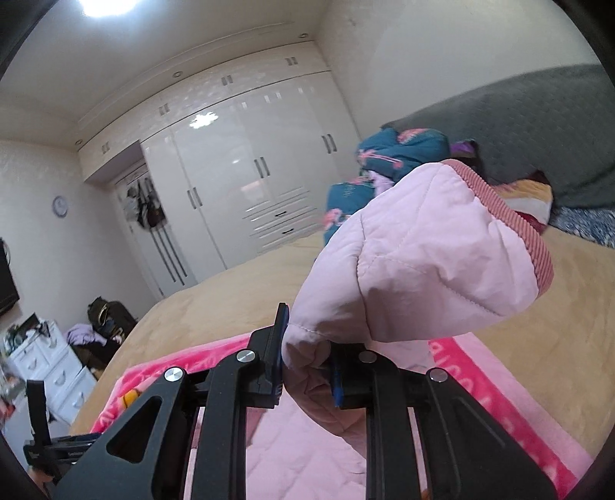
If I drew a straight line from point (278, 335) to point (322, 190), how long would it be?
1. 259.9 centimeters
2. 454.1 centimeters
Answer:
1
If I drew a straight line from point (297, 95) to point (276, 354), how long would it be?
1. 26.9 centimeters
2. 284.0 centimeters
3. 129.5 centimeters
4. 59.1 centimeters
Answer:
2
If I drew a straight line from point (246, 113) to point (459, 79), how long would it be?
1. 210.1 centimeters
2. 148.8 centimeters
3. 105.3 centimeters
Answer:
1
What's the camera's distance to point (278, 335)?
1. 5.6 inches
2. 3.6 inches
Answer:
2
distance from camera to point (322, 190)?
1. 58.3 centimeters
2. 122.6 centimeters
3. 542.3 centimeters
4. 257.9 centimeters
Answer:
4
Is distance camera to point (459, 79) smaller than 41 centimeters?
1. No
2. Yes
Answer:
1
